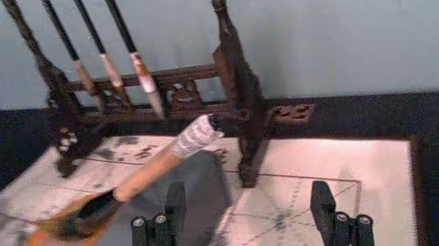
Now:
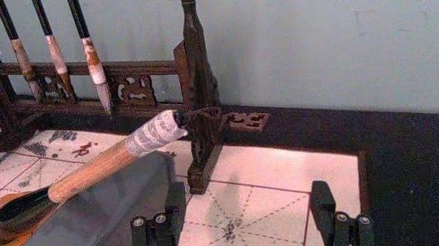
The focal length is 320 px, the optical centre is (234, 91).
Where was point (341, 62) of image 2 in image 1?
[385, 45]
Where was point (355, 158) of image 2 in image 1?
[405, 143]
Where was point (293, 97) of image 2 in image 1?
[339, 85]
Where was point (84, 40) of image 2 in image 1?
[133, 55]
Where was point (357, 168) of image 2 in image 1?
[408, 153]
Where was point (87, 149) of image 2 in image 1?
[147, 152]
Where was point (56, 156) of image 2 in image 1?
[122, 159]
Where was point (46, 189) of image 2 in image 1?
[112, 190]
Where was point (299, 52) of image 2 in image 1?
[339, 39]
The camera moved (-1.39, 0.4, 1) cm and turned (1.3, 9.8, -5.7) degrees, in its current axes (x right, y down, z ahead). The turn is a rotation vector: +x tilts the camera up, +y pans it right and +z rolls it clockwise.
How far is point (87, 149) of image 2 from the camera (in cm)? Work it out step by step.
Match in image 1: (147, 152)
Lens distortion: small
Without the rotation = (147, 152) rotated by (-1.3, -9.8, 5.7) degrees = (78, 151)
Parallax in x = 78 − 87 = -9 px, too small to triangulate
Depth by eye ≈ 36.7 cm
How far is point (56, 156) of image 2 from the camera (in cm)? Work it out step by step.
Match in image 1: (122, 159)
Lens distortion: small
Without the rotation = (122, 159) rotated by (-1.3, -9.8, 5.7) degrees = (48, 157)
Parallax in x = 48 − 56 = -8 px, too small to triangulate
Depth by eye ≈ 36.4 cm
